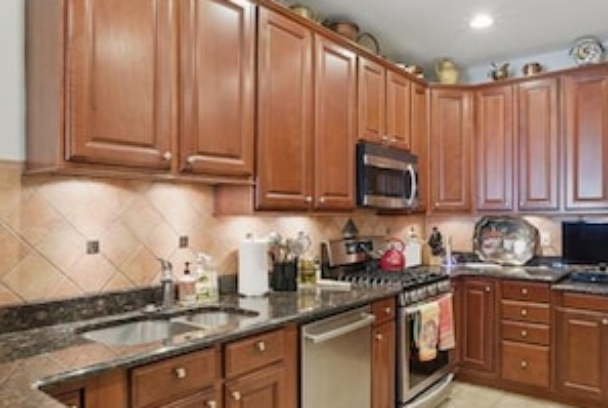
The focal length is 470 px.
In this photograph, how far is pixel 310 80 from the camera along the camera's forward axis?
277 centimetres

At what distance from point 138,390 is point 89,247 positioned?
2.59 ft

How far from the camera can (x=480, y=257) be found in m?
4.17

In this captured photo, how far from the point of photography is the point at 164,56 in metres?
2.04

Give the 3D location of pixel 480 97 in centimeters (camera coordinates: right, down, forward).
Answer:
(151, -89, 394)

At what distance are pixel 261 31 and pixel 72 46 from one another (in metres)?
1.00

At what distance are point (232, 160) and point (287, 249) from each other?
724 mm

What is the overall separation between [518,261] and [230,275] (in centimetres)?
259

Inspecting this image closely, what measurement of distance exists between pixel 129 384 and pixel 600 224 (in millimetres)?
3539

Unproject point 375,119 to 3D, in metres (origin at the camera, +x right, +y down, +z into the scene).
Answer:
(0.52, -0.58, 3.29)

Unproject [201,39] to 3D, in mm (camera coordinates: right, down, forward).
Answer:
(-454, -740, 2198)

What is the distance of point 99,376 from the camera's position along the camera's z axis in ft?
4.82

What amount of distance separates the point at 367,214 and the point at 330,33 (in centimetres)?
144

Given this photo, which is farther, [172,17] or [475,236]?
[475,236]

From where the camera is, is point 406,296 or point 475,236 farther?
point 475,236

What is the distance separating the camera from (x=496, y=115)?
152 inches

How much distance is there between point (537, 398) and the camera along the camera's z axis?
331cm

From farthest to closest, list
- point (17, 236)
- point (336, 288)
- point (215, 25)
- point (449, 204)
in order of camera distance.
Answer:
point (449, 204), point (336, 288), point (215, 25), point (17, 236)

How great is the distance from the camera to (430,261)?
4112 millimetres

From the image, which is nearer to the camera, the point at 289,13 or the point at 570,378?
the point at 289,13

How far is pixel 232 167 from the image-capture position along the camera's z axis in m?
2.32

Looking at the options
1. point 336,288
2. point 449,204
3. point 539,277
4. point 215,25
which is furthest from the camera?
point 449,204

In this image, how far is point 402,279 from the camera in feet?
9.92
